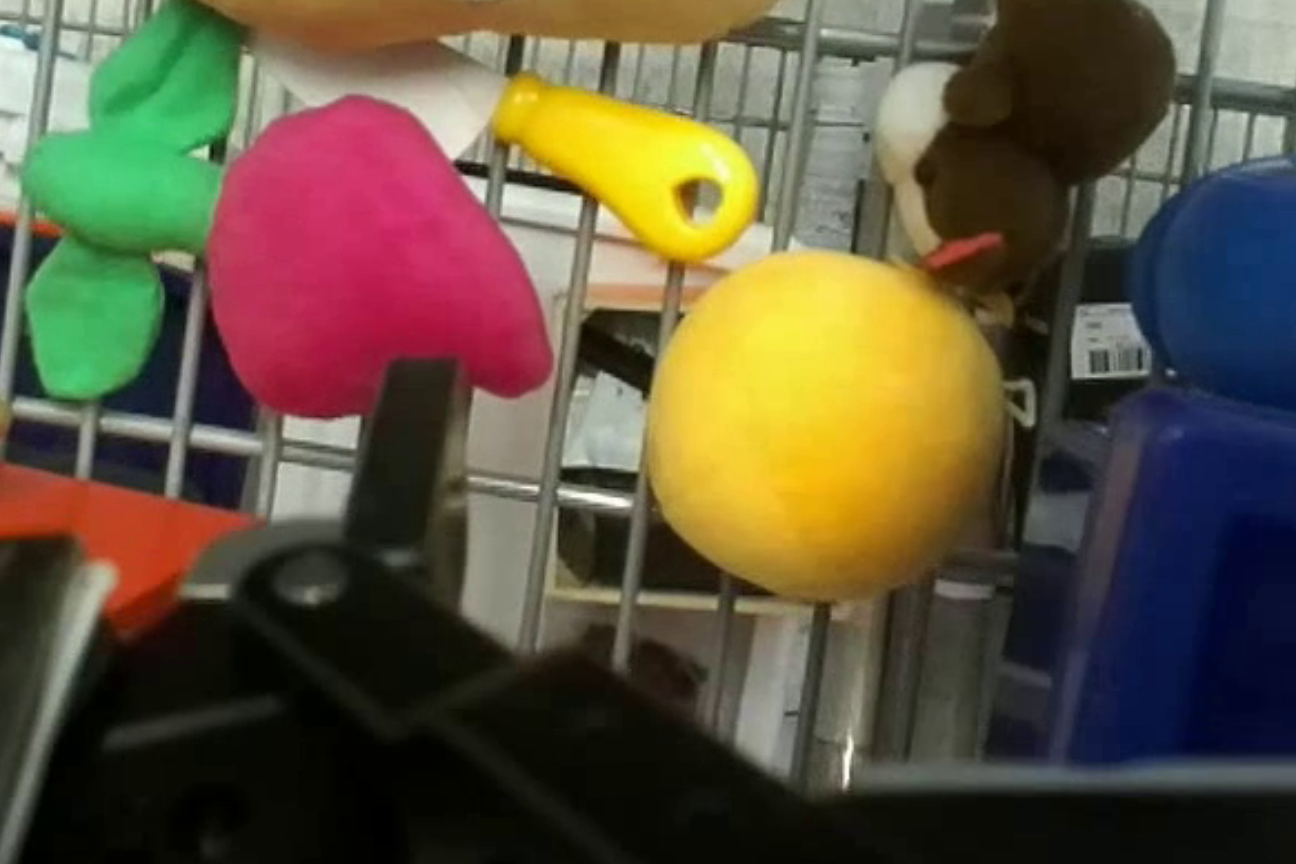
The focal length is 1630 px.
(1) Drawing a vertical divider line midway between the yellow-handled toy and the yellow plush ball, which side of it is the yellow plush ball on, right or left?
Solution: right
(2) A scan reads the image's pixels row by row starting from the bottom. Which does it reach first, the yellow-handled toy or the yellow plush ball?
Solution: the yellow plush ball
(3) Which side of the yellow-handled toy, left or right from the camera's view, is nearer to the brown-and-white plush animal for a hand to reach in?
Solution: right
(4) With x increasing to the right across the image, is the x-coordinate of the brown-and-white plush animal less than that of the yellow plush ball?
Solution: no
